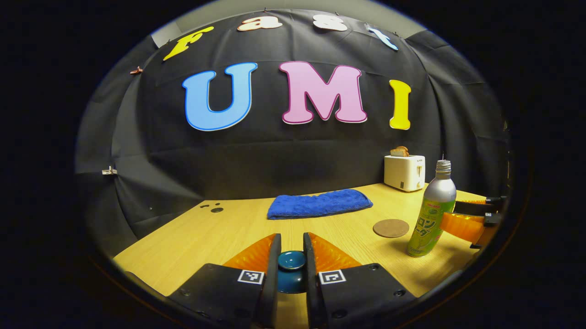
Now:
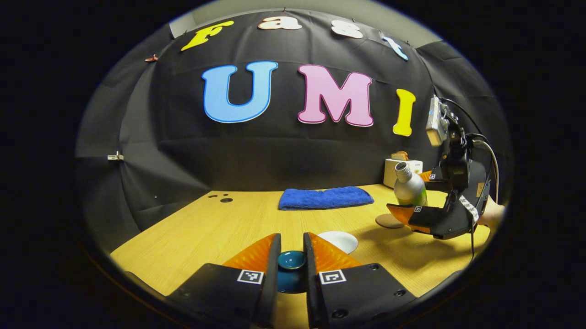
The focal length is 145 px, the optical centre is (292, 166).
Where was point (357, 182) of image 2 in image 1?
[355, 183]
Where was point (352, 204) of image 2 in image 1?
[347, 210]
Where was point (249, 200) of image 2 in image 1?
[240, 209]
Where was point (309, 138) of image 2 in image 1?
[297, 140]
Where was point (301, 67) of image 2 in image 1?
[282, 65]
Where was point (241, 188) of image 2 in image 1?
[233, 197]
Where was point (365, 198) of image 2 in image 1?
[362, 202]
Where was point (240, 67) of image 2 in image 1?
[219, 71]
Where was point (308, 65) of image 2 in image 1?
[290, 62]
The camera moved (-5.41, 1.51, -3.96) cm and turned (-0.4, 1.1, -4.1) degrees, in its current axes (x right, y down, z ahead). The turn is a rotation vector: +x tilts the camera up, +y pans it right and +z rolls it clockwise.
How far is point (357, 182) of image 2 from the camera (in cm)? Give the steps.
Same point in image 1: (355, 183)
Lens distortion: small
With the camera's turn undone = (355, 183) rotated by (0.4, -1.1, 4.1) degrees = (350, 186)
Disparity in x = 350 - 357 = -7 px, too small to triangulate
Estimated depth ≈ 68.5 cm
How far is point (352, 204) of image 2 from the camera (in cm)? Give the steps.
Same point in image 1: (347, 210)
Lens distortion: too large to triangulate
Estimated depth ≈ 48.4 cm
